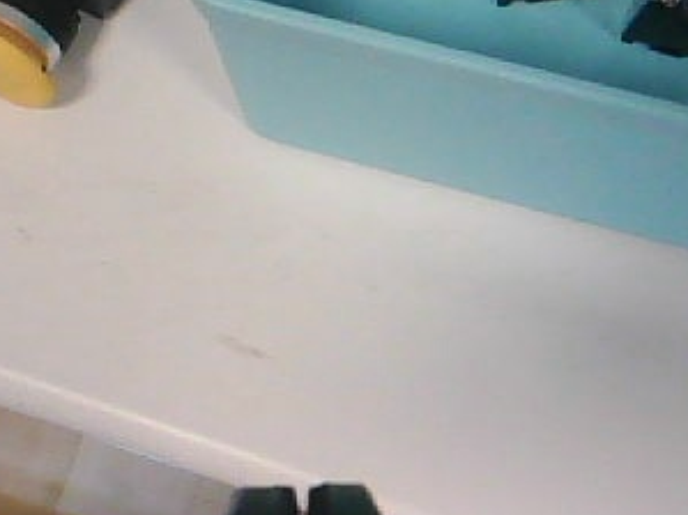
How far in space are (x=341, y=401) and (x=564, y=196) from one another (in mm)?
89

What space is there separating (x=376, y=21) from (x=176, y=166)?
0.080 m

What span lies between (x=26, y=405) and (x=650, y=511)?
0.612 feet

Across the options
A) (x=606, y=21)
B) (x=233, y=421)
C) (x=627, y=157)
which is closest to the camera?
(x=627, y=157)

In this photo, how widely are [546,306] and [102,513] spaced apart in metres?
0.861

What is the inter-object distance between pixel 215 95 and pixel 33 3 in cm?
6.2

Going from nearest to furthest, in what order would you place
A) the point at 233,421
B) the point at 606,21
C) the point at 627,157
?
the point at 627,157 → the point at 233,421 → the point at 606,21

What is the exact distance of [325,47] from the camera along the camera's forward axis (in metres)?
0.267

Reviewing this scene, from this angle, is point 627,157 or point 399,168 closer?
point 627,157

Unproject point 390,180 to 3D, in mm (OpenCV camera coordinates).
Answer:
(14, -24, 356)

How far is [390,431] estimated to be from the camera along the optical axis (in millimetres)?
331

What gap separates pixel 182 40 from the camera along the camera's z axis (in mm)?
368

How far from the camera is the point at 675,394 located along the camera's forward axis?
33.7 centimetres

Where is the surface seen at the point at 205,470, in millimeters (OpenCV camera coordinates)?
(-41, 63, 331)

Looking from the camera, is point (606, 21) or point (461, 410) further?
point (606, 21)

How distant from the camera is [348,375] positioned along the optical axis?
0.336m

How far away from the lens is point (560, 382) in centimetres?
33.7

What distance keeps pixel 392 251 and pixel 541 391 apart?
6.2 centimetres

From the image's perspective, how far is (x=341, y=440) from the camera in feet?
1.084

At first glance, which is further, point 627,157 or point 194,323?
point 194,323

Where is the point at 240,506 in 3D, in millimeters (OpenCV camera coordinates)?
(-10, 24, 106)

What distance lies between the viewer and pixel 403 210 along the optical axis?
0.353 metres

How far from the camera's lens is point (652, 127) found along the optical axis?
26.1cm
